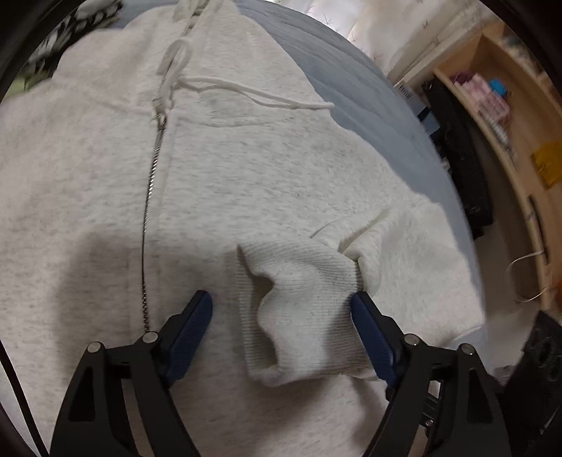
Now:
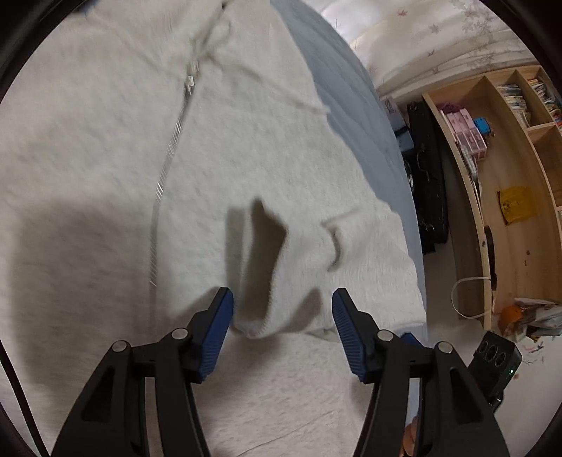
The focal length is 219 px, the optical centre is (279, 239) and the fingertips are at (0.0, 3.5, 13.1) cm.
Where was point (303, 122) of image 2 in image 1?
[303, 123]
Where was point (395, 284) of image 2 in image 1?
[442, 289]
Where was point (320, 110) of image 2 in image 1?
[320, 106]
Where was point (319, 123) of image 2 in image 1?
[322, 120]
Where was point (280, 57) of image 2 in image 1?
[264, 61]
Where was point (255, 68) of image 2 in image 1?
[234, 80]
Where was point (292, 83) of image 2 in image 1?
[282, 85]
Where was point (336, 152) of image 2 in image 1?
[351, 149]
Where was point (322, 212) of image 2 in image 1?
[346, 225]
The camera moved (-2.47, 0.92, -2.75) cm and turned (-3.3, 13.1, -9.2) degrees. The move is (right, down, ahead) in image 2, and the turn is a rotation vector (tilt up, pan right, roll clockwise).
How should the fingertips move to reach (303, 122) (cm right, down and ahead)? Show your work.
Same point in image 1: (303, 123)
Lens distortion: large, but it has little effect on this depth
Without the rotation = (303, 123) rotated by (3.3, -13.1, 9.2) degrees = (273, 109)
Shift in x = 273 − 303 = -30 px
Pixels from centre = 273 − 279 = -6 px
Depth = (focal length × move right − pixels from centre × move ahead) / shift = (219 × (-2.47) − (-6) × (-2.75)) / (-30) = (-540.93 − 16.5) / (-30) = -557.43 / (-30) = 18.6 cm
Right of the camera ≈ 2.3 cm
Down from the camera ≈ -11.2 cm
Offset = (right, down, depth) − fingertips = (2.3, -11.2, 18.6) − (0.0, 3.5, 13.1) = (2.3, -14.7, 5.5) cm
Between the fingers? no
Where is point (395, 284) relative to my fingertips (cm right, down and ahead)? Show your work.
Same point in image 1: (442, 289)
Lens distortion: too large to triangulate
Estimated depth ≈ 24.7 cm
Right of the camera ≈ 14.8 cm
Down from the camera ≈ 5.7 cm
Offset = (right, down, depth) − fingertips = (14.8, 5.7, 24.7) − (0.0, 3.5, 13.1) = (14.8, 2.2, 11.6) cm
Between the fingers? no
